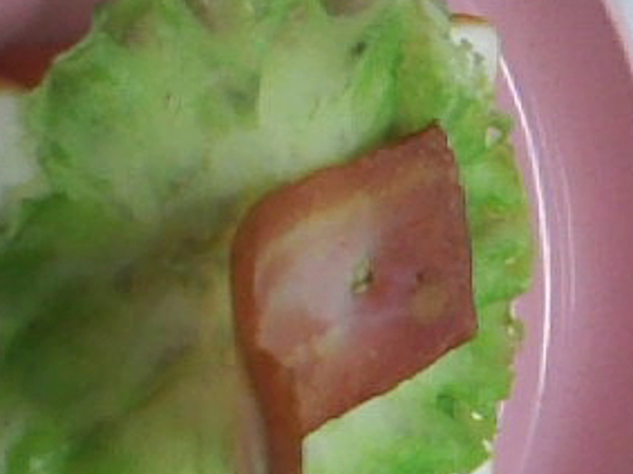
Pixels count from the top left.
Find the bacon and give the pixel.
(361,271)
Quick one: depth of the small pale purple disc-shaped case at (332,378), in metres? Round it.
not visible
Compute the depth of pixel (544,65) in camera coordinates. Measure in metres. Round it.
0.24 meters
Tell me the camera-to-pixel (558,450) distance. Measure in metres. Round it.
0.26 meters
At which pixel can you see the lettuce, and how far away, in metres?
(142,240), 0.16 meters
